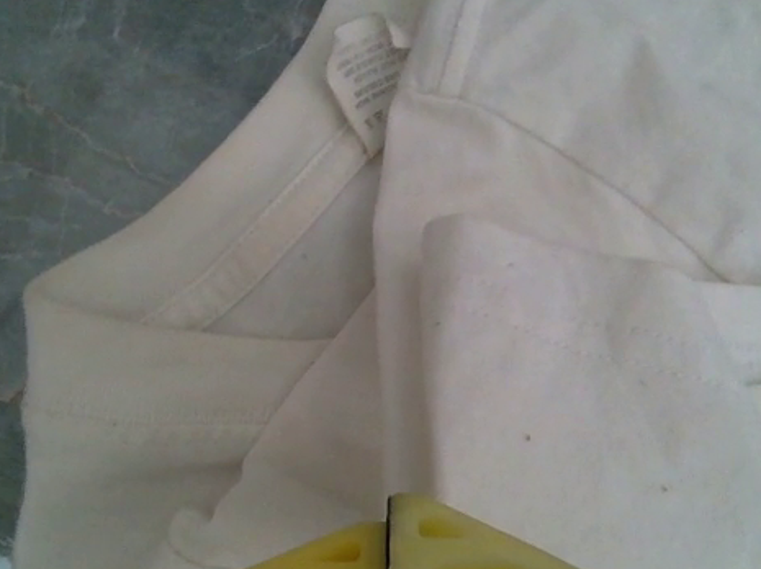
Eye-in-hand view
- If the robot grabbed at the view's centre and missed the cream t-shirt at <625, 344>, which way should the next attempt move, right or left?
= right
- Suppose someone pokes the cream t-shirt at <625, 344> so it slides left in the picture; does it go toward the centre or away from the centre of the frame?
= toward the centre
